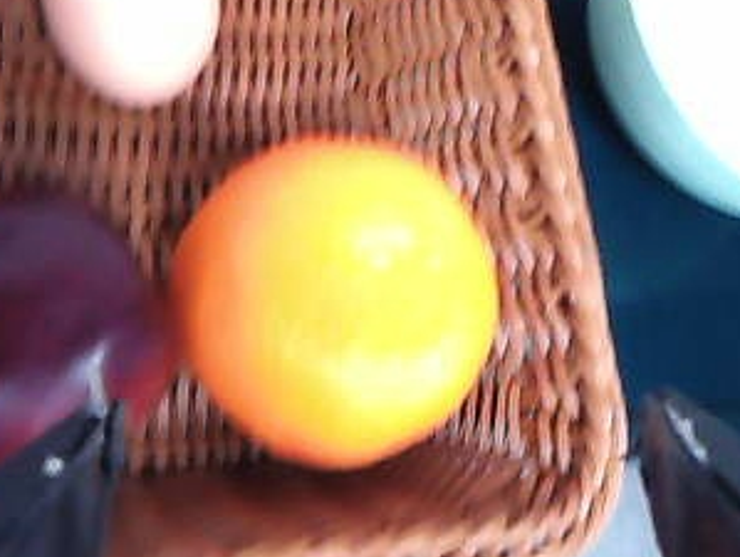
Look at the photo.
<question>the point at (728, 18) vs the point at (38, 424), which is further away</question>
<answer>It's the point at (728, 18).</answer>
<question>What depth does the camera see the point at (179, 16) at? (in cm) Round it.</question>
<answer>That's 27 centimetres.</answer>
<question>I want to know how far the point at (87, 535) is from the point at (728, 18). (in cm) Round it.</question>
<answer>They're about 35 centimetres apart.</answer>
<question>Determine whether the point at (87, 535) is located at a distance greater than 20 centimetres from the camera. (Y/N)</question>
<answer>N</answer>
